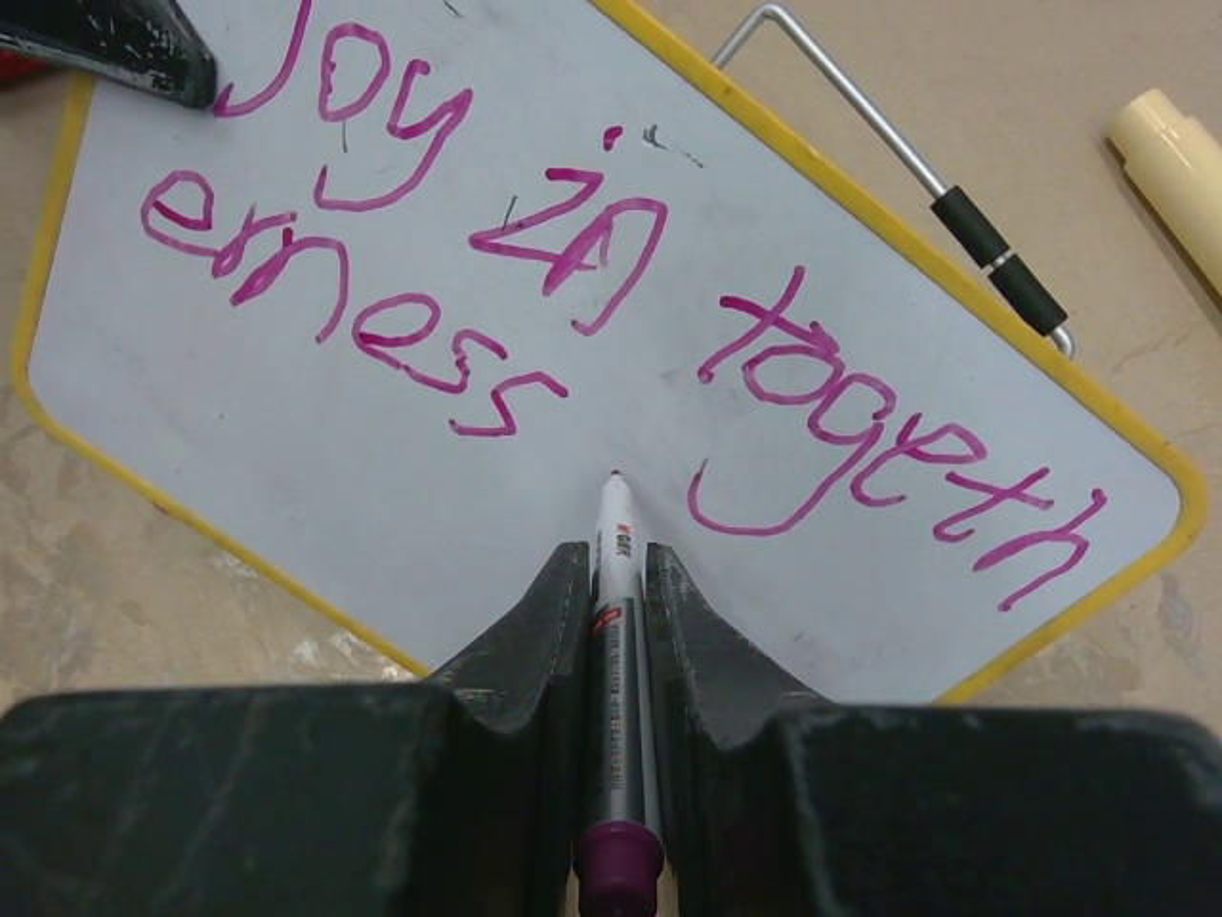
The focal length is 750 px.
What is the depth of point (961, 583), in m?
0.206
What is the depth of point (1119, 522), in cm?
19.0
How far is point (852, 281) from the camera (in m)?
0.178
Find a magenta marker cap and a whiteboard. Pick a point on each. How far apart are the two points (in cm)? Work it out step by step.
Magenta marker cap: pixel (621, 858), depth ≈ 8.1 cm
Whiteboard: pixel (520, 272), depth ≈ 19.2 cm
Difference in the image plane ≈ 9.6 cm
Depth difference = 19.2 - 8.1 = 11.1 cm
Straight-line distance = sqrt(difference in the image plane^2 + depth difference^2) = sqrt(9.6^2 + 11.1^2) = 14.7 cm
